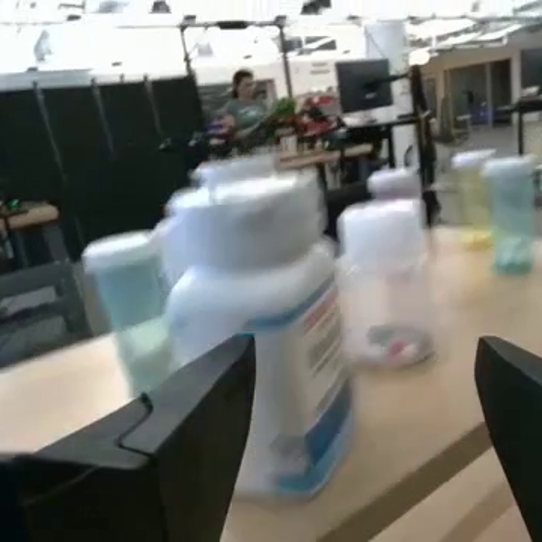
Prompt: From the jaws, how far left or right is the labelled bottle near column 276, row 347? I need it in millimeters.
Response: Left by 23mm.

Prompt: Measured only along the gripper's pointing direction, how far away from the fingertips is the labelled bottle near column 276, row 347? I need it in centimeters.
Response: 0.8cm.

